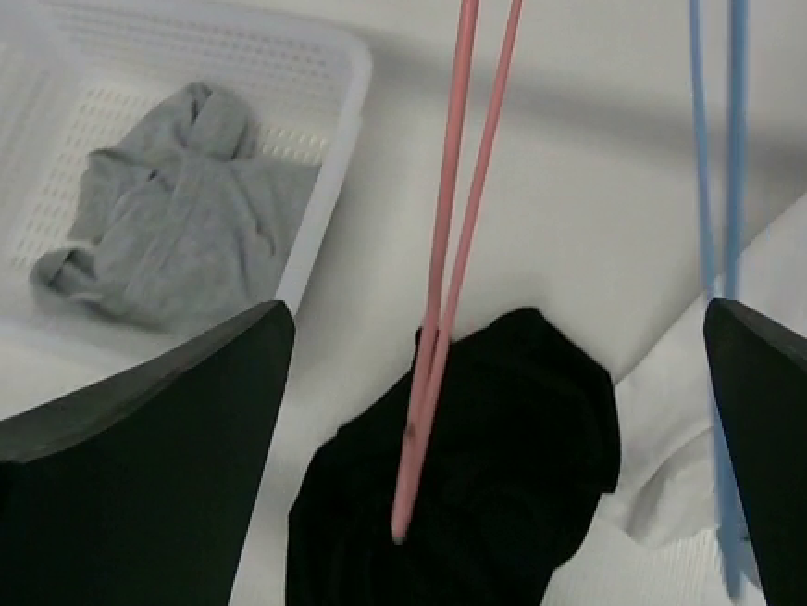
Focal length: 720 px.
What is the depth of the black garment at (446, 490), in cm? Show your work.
True size ≈ 21.0 cm
Opposite edges: (300, 490), (609, 490)
Size in the image = 609 − 300 = 309 px
Depth = focal length × true size ÷ size in the image = 720 × 21.0 ÷ 309 = 48.9 cm
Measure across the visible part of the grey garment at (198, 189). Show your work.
True size ≈ 19.3 cm
Opposite edges: (132, 322), (242, 103)
Size in the image = √((242 − 132)² + (322 − 103)²) = 245 px
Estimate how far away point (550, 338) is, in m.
0.505
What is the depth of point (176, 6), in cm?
53.9
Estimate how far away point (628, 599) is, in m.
0.473
